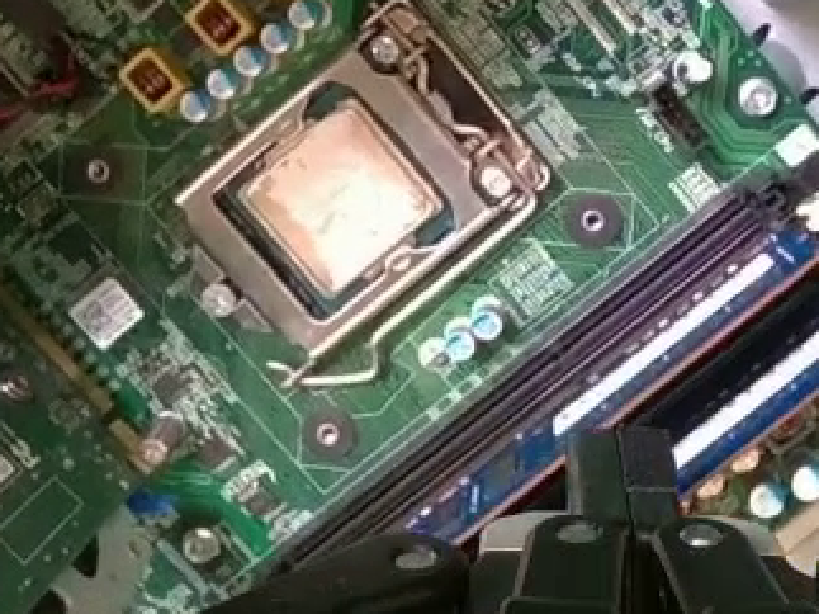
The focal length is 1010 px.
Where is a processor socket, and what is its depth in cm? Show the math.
Pixel: (391, 173)
Endpoints: (242, 296), (482, 89)
Apparent size = sqrt((482 - 242)**2 + (296 - 89)**2) = 317 px
Physical size ~ 6.7 cm
Depth = focal length * physical size / apparent size = 1010 * 6.7 / 317 = 21.3 cm
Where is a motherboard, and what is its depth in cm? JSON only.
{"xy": [300, 150], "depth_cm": 20.7}
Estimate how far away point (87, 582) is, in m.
0.18
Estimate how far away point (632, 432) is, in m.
0.16
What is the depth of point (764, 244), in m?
0.20
